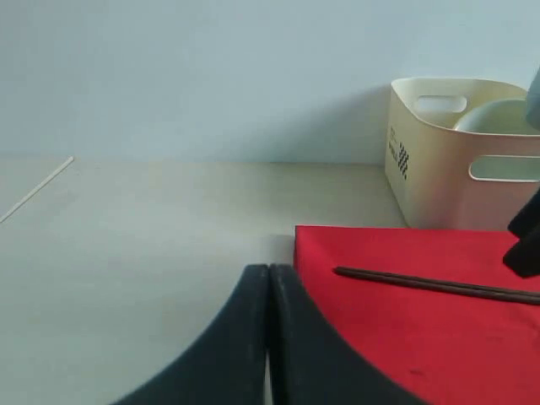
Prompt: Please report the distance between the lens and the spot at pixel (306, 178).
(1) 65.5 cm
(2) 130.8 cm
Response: 1

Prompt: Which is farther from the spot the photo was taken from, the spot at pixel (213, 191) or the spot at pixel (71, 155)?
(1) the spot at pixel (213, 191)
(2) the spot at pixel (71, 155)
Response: 2

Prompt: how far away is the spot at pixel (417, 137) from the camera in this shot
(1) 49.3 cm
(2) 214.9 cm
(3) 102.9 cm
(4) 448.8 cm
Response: 1

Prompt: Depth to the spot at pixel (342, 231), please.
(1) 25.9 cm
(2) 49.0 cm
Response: 2

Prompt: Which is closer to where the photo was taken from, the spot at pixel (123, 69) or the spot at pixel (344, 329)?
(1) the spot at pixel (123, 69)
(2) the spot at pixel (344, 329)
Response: 2

